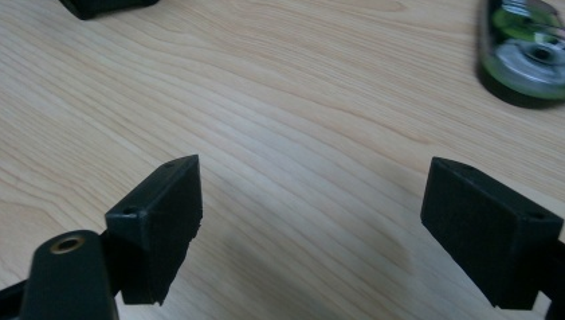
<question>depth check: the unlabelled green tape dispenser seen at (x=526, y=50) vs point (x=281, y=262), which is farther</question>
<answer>unlabelled green tape dispenser seen at (x=526, y=50)</answer>
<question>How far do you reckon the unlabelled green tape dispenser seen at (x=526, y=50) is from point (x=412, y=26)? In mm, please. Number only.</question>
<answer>60</answer>
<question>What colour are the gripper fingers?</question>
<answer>The gripper fingers are black.</answer>
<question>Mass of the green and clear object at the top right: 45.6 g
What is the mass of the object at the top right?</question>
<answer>45.6 g</answer>
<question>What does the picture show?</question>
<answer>Two black gripper fingers are held apart over a light wood-grain surface, with a blurry green and clear object at the top right and part of a black object at the top left.</answer>
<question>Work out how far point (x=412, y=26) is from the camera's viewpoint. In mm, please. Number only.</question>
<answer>178</answer>
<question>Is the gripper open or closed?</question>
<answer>The gripper is open.</answer>
